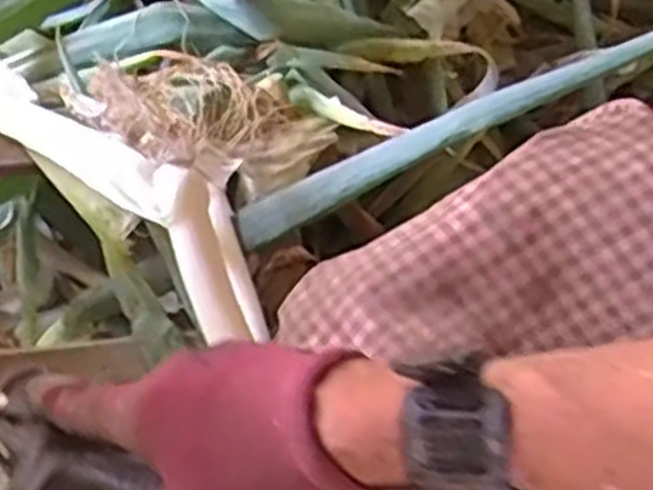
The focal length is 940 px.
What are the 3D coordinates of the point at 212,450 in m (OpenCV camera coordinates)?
(-0.043, 0.076, 0.351)

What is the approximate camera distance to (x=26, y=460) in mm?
426

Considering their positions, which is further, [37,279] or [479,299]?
[37,279]

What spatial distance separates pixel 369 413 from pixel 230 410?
5.3 cm

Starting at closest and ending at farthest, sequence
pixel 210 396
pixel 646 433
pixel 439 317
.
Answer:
pixel 646 433 < pixel 210 396 < pixel 439 317

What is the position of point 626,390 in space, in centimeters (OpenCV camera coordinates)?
(10.0, 4.8, 32.7)

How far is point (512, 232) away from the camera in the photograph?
45.6 cm

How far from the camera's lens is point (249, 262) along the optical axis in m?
0.59

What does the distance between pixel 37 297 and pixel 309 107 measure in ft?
1.08

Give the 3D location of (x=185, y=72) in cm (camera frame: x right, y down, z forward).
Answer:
(-9.9, -12.1, 64.5)

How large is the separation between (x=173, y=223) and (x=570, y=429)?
0.819 ft

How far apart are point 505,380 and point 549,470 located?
1.30 inches

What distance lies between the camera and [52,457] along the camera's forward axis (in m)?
0.42

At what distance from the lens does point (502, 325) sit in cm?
46.1

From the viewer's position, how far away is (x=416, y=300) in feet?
1.51

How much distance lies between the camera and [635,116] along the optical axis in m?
0.48

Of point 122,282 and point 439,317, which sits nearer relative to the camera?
point 439,317

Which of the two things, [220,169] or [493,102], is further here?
[220,169]

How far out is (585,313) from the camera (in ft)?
1.50

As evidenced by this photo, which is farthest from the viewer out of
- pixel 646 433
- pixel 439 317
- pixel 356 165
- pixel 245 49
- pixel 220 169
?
pixel 245 49

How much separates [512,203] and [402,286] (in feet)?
0.22

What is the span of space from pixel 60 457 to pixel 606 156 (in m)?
0.29

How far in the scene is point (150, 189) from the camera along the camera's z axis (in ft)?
1.68
